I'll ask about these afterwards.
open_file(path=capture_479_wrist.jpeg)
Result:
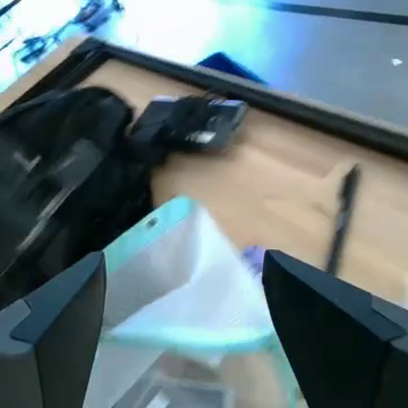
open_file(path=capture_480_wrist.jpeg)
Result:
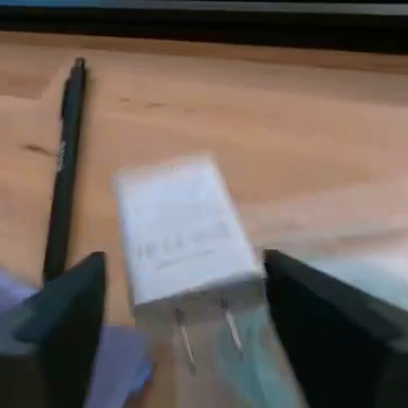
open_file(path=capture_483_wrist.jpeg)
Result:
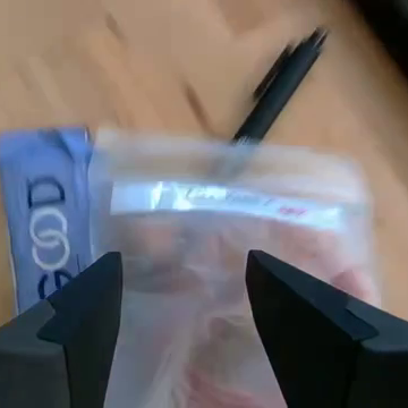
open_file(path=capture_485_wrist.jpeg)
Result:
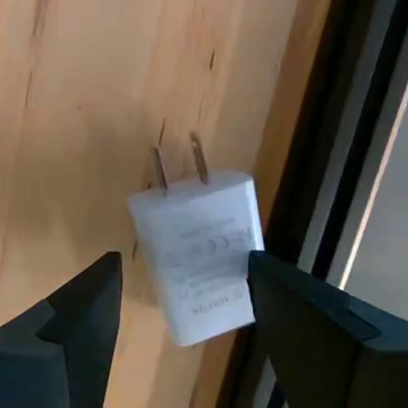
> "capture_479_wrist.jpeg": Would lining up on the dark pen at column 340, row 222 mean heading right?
Yes.
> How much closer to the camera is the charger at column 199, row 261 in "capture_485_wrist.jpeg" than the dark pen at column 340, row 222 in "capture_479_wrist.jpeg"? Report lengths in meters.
0.243
